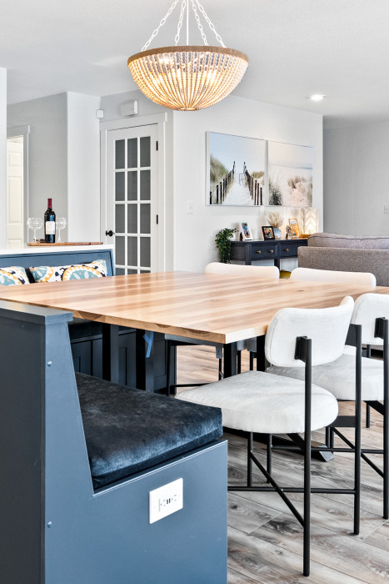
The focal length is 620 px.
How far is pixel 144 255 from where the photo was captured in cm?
634

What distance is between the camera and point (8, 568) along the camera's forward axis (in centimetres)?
127

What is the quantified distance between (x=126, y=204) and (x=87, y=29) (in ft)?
8.22

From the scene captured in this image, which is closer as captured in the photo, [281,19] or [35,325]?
[35,325]

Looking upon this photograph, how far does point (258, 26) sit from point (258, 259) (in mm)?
2832

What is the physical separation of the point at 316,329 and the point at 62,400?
0.82 m

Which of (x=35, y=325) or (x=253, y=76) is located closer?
(x=35, y=325)

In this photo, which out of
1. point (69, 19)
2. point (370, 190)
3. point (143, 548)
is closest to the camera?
point (143, 548)

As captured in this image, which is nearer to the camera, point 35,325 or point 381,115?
point 35,325

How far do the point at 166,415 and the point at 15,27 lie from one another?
336 cm

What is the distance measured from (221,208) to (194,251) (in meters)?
0.59

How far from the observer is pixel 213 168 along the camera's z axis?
6.29m

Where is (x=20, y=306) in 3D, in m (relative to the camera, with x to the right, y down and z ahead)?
(-0.35, 0.03, 1.25)

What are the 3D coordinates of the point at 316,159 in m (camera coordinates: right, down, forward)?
(1.52, -1.65, 7.67)

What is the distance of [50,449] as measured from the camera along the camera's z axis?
1.18 meters

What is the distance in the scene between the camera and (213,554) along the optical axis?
1.59 m

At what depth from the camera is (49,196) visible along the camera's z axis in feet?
21.2

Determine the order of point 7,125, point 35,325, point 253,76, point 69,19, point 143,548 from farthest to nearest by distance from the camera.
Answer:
point 7,125, point 253,76, point 69,19, point 143,548, point 35,325

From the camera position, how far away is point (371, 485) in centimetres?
241

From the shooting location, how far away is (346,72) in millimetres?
5358

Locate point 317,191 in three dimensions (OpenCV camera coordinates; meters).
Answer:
(1.56, -1.27, 7.79)

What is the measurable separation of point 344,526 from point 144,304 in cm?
99

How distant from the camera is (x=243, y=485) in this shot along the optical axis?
2.28 meters
